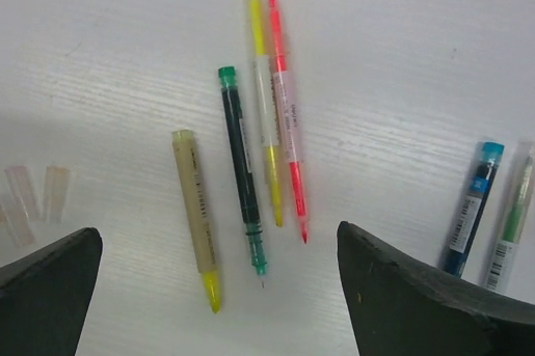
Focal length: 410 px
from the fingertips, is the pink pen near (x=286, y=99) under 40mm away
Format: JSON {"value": false}
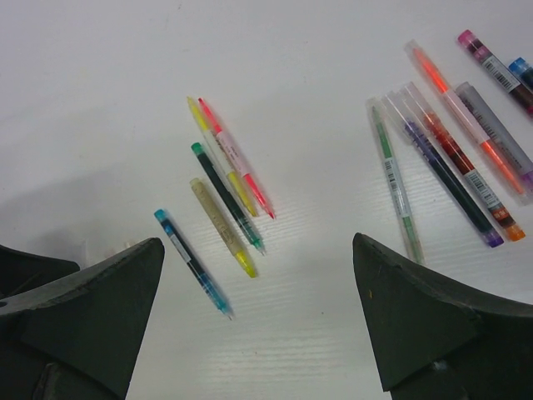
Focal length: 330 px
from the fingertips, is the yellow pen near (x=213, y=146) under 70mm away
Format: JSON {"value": false}
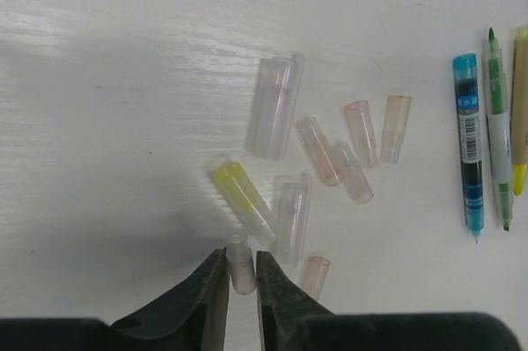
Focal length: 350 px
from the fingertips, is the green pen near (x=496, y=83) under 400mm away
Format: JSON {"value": true}
